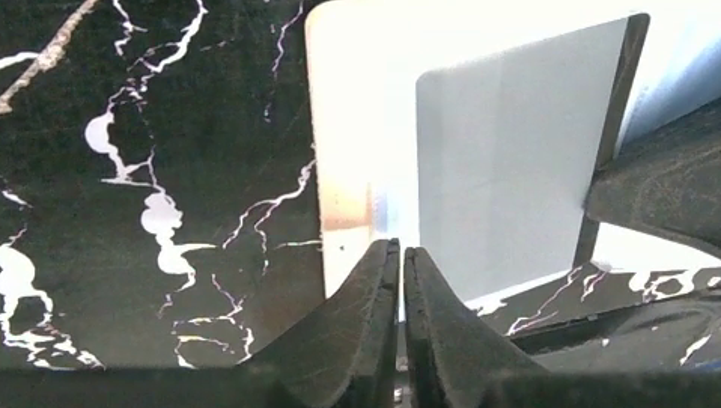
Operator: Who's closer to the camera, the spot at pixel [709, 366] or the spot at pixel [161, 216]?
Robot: the spot at pixel [161, 216]
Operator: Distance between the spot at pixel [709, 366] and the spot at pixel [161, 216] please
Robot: 318 millimeters
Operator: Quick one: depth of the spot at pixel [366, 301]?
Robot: 106 millimeters
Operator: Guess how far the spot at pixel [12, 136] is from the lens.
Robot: 121 millimeters
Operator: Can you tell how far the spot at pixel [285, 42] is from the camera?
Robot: 121 millimeters
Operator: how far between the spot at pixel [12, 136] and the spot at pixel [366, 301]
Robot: 71 millimeters
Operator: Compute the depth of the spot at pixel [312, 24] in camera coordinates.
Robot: 118 millimeters
